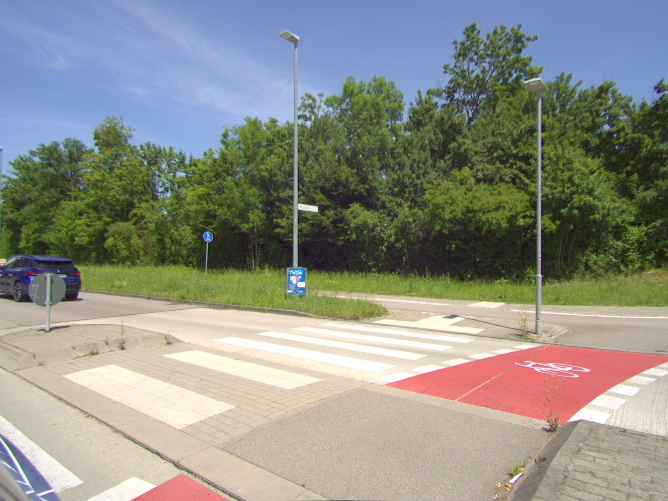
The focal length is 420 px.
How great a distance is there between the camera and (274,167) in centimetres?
2596

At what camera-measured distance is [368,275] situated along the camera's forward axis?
19.8m

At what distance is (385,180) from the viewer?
22.8 m

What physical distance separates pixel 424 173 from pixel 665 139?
35.9 feet

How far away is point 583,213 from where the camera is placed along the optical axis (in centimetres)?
1735

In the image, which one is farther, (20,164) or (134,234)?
(20,164)

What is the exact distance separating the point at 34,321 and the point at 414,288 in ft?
41.0

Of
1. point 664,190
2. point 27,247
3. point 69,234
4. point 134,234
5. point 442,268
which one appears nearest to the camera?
point 664,190

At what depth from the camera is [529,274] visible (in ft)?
60.6

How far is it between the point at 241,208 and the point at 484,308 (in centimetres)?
1857

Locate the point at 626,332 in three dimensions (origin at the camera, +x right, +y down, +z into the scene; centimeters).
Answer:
(617, 168, 866)

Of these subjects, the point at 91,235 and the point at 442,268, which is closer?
the point at 442,268

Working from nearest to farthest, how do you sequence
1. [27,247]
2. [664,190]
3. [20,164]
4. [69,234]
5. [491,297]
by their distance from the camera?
[491,297]
[664,190]
[69,234]
[27,247]
[20,164]

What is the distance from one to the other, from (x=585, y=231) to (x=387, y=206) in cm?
943

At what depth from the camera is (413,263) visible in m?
21.8

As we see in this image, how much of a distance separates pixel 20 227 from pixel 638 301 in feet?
271

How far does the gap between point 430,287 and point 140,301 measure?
11.5 m

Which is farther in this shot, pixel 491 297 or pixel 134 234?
pixel 134 234

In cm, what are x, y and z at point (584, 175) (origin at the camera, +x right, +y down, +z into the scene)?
(1039, -302, 1706)

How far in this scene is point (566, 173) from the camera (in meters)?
17.0

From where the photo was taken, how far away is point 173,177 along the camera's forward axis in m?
46.5

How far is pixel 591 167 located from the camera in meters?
17.1

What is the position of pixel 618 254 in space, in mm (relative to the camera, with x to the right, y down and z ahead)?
(12385, 193, 17876)
